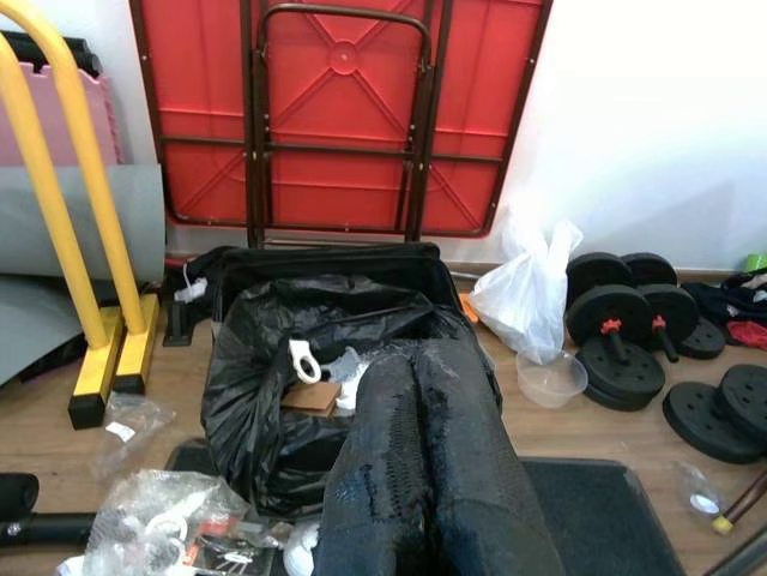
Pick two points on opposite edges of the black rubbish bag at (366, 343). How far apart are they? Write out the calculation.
Actual size ≈ 50.9 cm
Edges: (201, 416), (458, 303)
Size in pixels = √((458 - 201)² + (416 - 303)²) = 281 px
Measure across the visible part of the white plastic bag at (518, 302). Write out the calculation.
Actual size ≈ 31.9 cm
Edges: (511, 347), (533, 225)
Size in pixels = √((533 - 511)² + (347 - 225)²) = 124 px
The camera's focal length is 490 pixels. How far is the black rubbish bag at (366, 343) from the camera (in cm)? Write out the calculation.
Depth = focal length × actual size / size in pixels = 490 × 50.9 / 281 = 88.8 cm
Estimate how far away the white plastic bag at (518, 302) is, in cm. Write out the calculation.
Depth = focal length × actual size / size in pixels = 490 × 31.9 / 124 = 126.1 cm
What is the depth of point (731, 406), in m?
1.110
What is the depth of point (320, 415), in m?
0.854
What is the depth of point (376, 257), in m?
1.010
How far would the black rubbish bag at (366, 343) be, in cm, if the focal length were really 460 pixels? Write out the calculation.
Depth = focal length × actual size / size in pixels = 460 × 50.9 / 281 = 83.3 cm
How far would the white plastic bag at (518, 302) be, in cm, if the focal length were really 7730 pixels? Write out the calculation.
Depth = focal length × actual size / size in pixels = 7730 × 31.9 / 124 = 1988.6 cm
